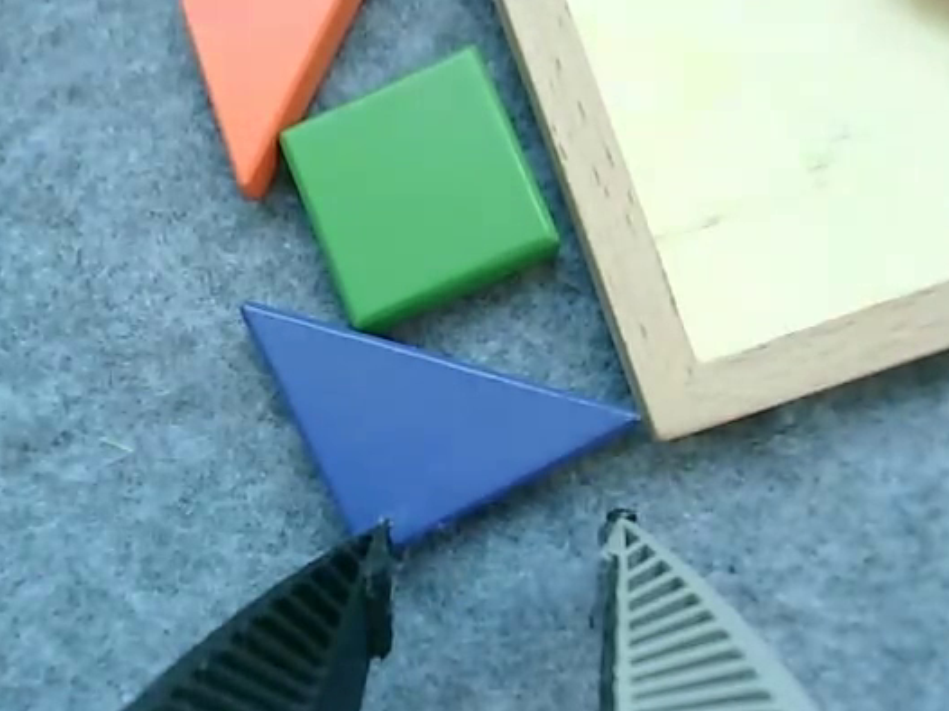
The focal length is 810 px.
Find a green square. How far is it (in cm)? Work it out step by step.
Pixel: (426, 206)
Edges: (317, 235), (520, 148)
Apparent size = √((520 − 317)² + (235 − 148)²) = 221 px
Physical size ≈ 3.4 cm
Depth = focal length × physical size ÷ apparent size = 810 × 3.4 ÷ 221 = 12.5 cm
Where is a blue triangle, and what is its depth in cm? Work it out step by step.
Pixel: (417, 437)
Edges: (391, 529), (441, 360)
Apparent size = √((441 − 391)² + (529 − 360)²) = 176 px
Physical size ≈ 2.7 cm
Depth = focal length × physical size ÷ apparent size = 810 × 2.7 ÷ 176 = 12.4 cm
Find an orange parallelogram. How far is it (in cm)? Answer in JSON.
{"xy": [266, 47], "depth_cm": 13.1}
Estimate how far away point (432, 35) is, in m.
0.137
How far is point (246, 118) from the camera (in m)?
0.130
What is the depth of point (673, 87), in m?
0.130
